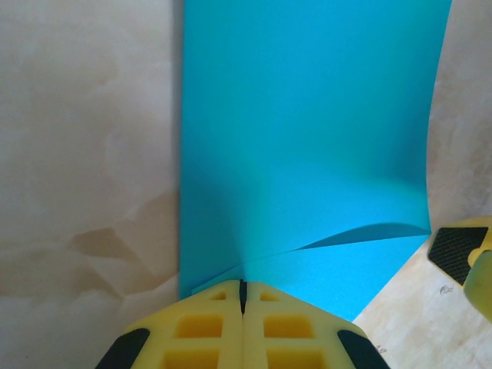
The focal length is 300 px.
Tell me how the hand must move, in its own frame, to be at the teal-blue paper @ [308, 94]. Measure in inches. 0.7 in right, 2.3 in up, 0.9 in forward
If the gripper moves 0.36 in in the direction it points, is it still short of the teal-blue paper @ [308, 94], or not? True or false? true
